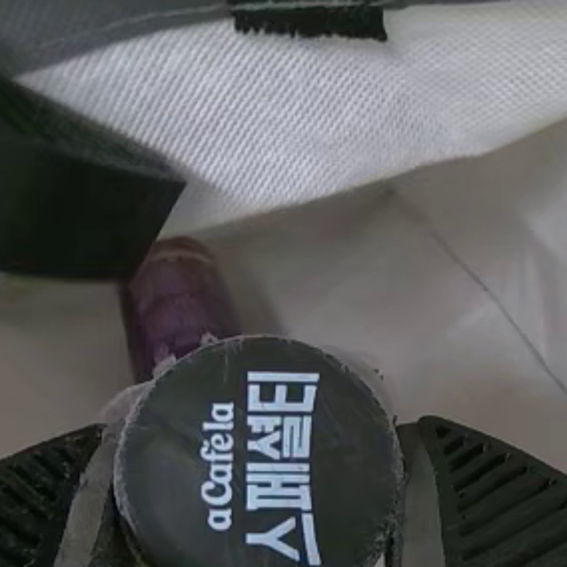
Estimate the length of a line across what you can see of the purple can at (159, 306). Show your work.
True span ≈ 5.6 cm
Edge pixels: (125, 323), (222, 277)
Span in pixels = √((222 - 125)² + (323 - 277)²) = 107 px
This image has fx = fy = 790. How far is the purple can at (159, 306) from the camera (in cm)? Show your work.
Distance = focal length · true span / span in pixels = 790 · 5.6 / 107 = 41.3 cm
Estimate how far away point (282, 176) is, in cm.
15.5
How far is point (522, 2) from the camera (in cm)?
13.0
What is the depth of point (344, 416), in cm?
9.9
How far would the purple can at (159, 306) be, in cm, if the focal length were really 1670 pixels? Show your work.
Distance = focal length · true span / span in pixels = 1670 · 5.6 / 107 = 87.4 cm
